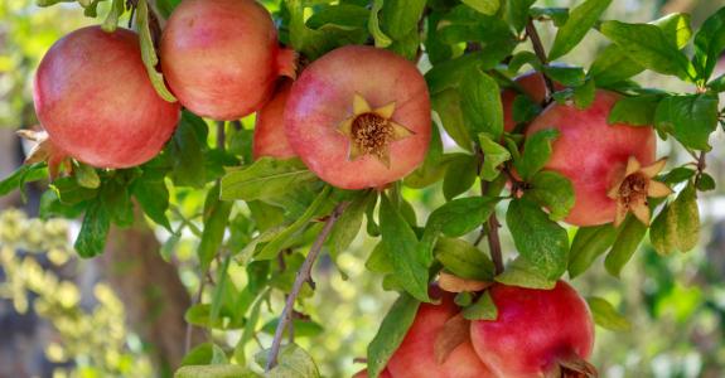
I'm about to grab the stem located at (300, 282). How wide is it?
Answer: Approximately 5 mm
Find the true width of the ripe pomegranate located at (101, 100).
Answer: Approximately 84 mm
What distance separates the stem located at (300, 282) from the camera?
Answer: Approximately 806 mm
